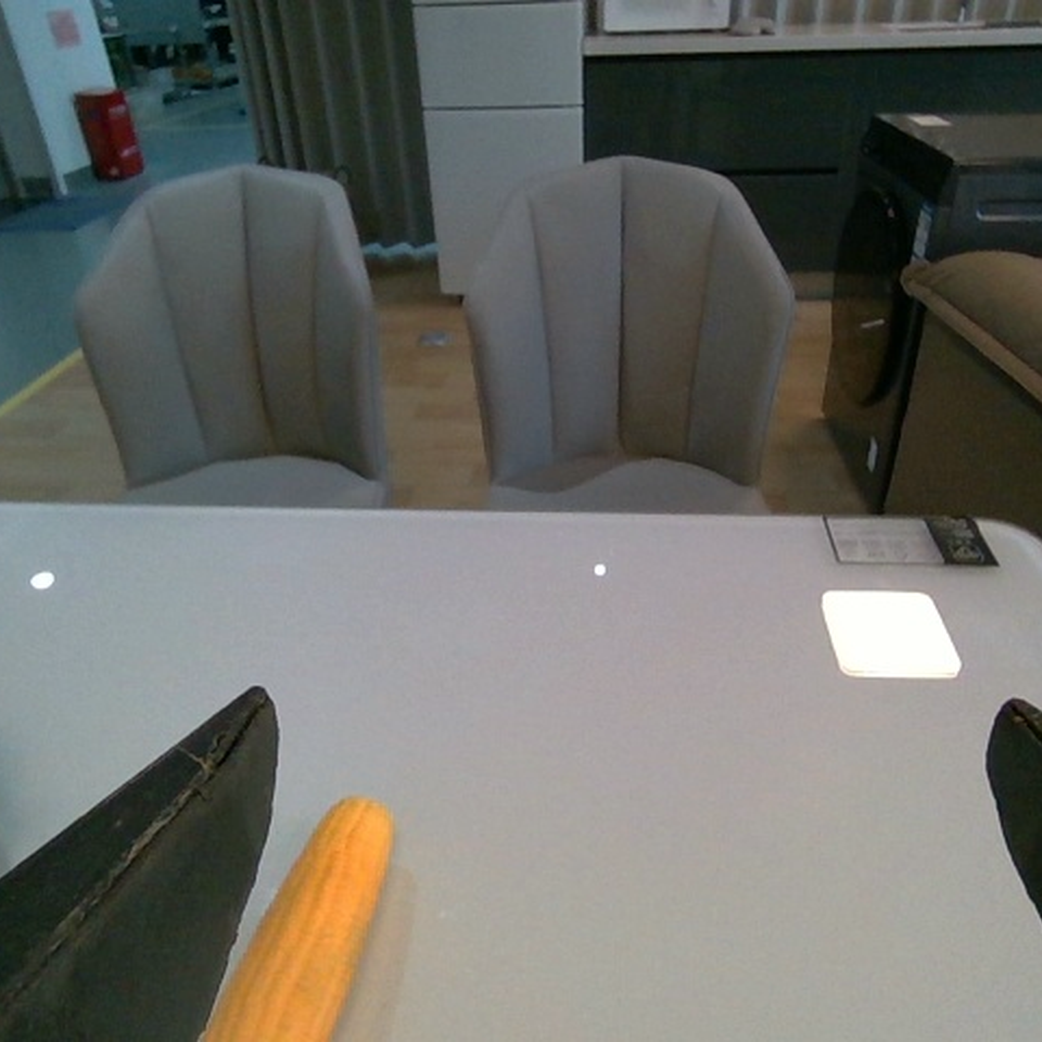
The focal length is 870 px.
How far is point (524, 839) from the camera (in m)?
0.498
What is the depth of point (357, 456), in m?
1.392
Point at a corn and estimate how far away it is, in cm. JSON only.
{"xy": [305, 930], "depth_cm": 38.9}
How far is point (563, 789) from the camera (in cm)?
53.5
